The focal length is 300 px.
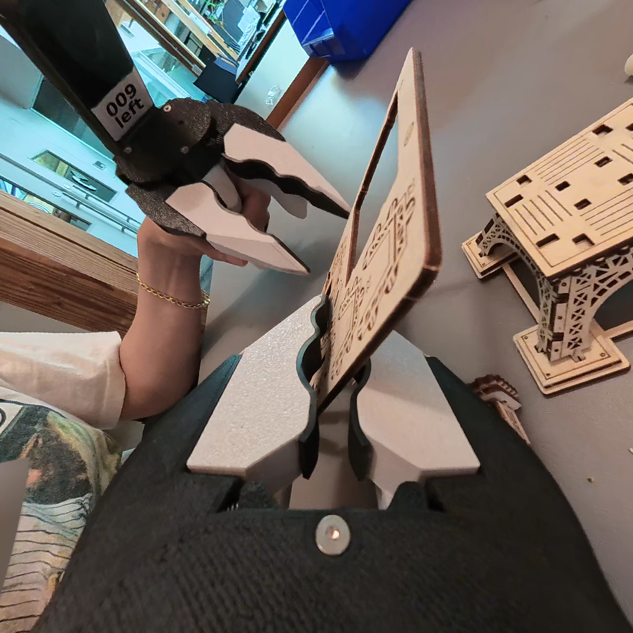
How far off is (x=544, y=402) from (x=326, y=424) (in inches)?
4.30

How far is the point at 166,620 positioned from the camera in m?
0.041

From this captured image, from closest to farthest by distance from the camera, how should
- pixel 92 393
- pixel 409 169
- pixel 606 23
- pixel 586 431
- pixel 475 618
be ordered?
1. pixel 475 618
2. pixel 409 169
3. pixel 586 431
4. pixel 606 23
5. pixel 92 393

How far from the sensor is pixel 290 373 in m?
0.088

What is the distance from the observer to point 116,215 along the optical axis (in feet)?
13.431

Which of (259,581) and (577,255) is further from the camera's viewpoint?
(577,255)

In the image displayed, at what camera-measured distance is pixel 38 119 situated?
4.246 m

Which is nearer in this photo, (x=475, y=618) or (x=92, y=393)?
(x=475, y=618)

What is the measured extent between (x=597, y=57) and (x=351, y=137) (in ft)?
0.723

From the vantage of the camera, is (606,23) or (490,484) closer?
(490,484)

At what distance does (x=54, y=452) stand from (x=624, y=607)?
0.366m

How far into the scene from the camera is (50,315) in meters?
0.787

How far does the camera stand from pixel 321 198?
0.187 metres

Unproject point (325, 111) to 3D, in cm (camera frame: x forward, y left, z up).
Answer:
(44.3, -1.7, 29.5)

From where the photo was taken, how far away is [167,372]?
0.340 metres

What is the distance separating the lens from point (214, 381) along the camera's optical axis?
8.6 centimetres

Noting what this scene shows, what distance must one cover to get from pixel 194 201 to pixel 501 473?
0.207 metres

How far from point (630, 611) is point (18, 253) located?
37.97 inches

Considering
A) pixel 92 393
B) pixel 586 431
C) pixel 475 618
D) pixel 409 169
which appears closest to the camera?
pixel 475 618

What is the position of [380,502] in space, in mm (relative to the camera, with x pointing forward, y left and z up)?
(116, -26, -74)

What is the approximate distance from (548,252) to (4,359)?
43.5cm

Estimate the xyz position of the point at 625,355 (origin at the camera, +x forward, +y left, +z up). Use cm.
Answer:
(9.1, -10.0, -1.3)

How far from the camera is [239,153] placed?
7.91 inches
